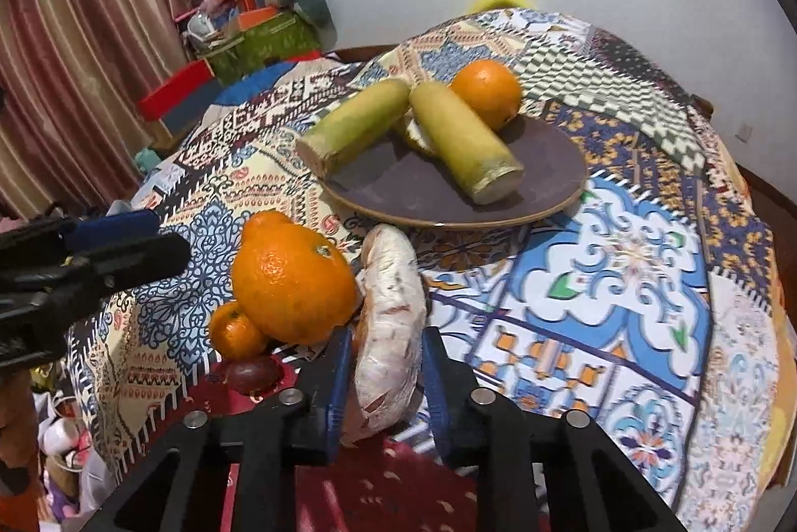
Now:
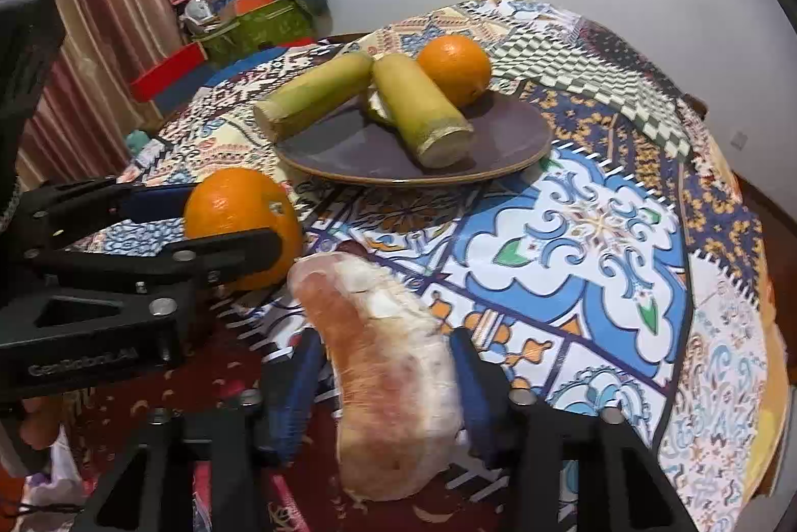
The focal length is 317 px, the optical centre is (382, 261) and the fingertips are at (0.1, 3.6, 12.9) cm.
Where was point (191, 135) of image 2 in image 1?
[221, 164]
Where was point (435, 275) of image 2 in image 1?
[497, 311]
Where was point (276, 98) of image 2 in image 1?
[322, 132]
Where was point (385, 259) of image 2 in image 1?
[447, 298]
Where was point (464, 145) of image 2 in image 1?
[514, 183]
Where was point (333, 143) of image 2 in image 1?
[377, 175]
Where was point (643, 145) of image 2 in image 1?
[664, 165]
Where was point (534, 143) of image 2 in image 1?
[574, 178]
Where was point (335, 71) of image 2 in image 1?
[376, 102]
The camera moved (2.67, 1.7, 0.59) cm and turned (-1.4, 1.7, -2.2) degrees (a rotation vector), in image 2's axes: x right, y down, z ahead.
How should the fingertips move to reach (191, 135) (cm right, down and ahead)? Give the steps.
In image 1: (221, 164)
Lens distortion: too large to triangulate
Estimated depth ≈ 23.5 cm
Right of the camera ≈ -17.6 cm
Down from the camera ≈ -11.5 cm
Offset = (right, down, depth) - fingertips = (-17.6, -11.5, 23.5) - (0.1, 3.6, 12.9) = (-17.7, -15.1, 10.6) cm
Between the fingers? no
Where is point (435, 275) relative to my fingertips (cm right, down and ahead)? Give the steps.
In image 1: (497, 311)
Lens distortion: too large to triangulate
Estimated depth ≈ 14.3 cm
Right of the camera = (x - centre x) * depth / focal length = (435 - 382) * 14.3 / 317 = 2.4 cm
Down from the camera = (y - centre y) * depth / focal length = (275 - 261) * 14.3 / 317 = 0.6 cm
Offset = (right, down, depth) - fingertips = (2.4, 0.6, 14.3) - (0.1, 3.6, 12.9) = (2.3, -3.0, 1.4) cm
Between the fingers? no
